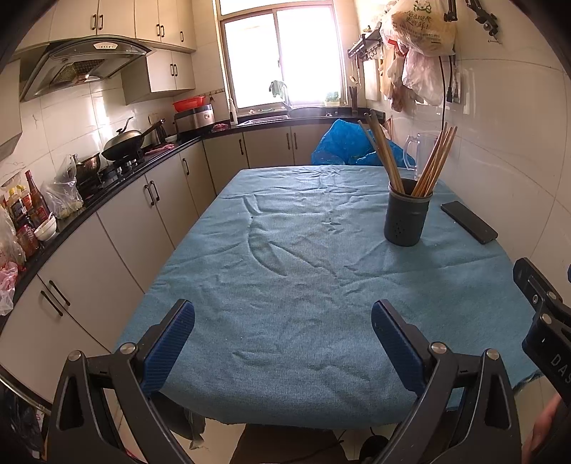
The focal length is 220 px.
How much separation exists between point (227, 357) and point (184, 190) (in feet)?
4.630

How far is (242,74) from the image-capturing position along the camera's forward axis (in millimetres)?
1740

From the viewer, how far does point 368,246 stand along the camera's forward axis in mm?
363

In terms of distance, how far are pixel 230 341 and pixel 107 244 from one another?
0.881 metres

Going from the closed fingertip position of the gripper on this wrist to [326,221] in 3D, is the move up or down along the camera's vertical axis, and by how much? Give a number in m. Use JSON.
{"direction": "up", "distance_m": 0.069}

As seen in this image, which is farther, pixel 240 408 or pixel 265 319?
pixel 265 319

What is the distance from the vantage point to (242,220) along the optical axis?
1.548 ft

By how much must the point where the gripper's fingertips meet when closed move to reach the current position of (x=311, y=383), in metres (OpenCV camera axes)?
(0.029, 0.114, 0.059)

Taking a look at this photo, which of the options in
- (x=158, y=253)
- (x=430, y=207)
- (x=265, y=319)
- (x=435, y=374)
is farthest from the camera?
(x=158, y=253)

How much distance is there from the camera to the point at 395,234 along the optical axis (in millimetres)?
349

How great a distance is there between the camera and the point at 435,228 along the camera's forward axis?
38.1 centimetres

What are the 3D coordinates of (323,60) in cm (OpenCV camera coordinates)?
(38.3, -171.2, 155.8)

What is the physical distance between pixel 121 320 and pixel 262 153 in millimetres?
1475

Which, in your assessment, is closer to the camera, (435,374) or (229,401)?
(435,374)

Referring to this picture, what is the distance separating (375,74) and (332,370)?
5.906ft

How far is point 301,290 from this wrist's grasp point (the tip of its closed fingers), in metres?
0.179

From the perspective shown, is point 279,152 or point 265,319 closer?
point 265,319

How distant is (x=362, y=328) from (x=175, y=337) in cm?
22.2

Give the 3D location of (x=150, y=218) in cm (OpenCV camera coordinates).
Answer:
(-73.5, -11.2, 104.6)

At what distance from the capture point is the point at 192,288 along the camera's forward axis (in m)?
0.319

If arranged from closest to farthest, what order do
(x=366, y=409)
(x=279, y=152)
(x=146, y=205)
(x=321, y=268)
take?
(x=366, y=409) < (x=321, y=268) < (x=146, y=205) < (x=279, y=152)

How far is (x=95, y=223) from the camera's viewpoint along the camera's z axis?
0.675 m

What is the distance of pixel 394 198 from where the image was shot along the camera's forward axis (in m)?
0.322

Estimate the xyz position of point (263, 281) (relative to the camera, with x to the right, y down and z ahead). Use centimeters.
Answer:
(-2.9, 6.4, 32.3)

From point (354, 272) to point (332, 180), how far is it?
0.359 meters

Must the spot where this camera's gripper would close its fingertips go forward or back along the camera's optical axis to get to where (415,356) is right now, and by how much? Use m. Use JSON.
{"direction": "back", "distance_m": 0.069}

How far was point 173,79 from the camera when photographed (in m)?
1.369
